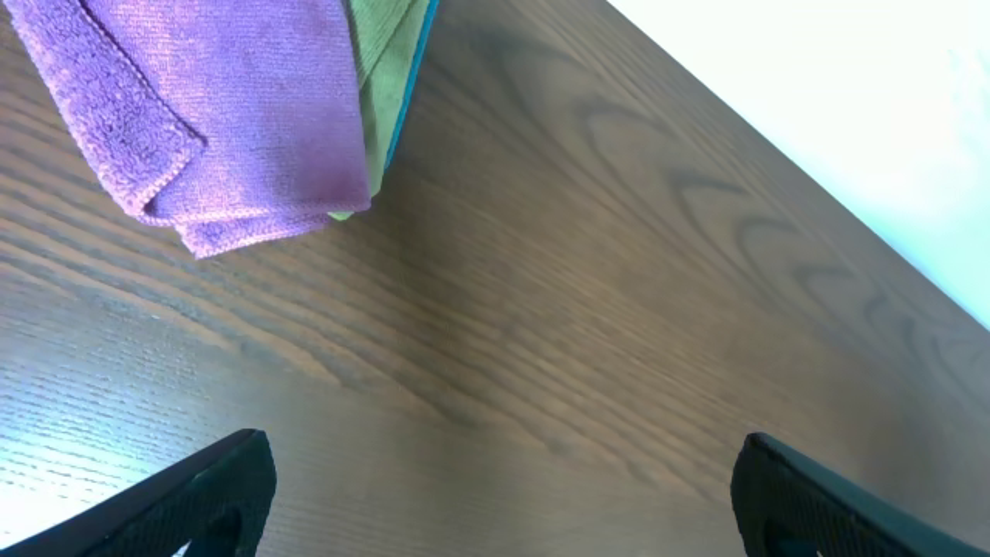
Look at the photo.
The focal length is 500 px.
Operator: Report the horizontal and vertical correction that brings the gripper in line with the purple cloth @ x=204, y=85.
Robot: 11.5 cm to the left; 5.4 cm up
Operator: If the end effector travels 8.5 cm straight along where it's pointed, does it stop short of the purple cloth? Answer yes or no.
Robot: Yes
